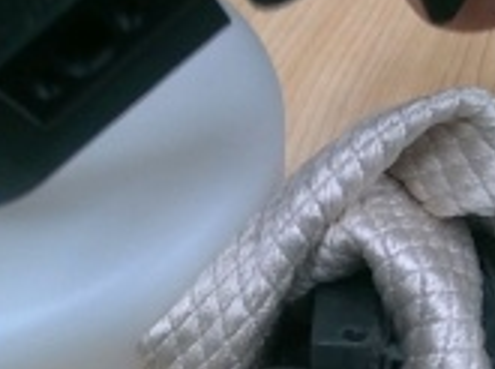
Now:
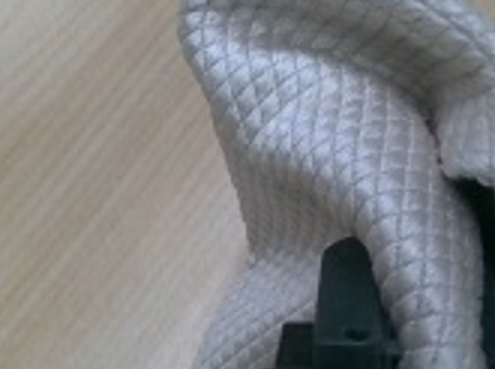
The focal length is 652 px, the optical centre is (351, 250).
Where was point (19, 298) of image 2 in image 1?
out of view
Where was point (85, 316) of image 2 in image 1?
out of view
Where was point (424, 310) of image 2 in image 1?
moved
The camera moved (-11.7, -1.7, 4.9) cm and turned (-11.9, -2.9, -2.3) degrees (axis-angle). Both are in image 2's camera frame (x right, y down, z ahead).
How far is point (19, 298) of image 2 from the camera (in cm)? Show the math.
Same point in image 1: out of view, so can't triangulate
Depth ≈ 13.8 cm
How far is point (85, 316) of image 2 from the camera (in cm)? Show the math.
Same point in image 1: out of view, so can't triangulate
Depth ≈ 13.8 cm
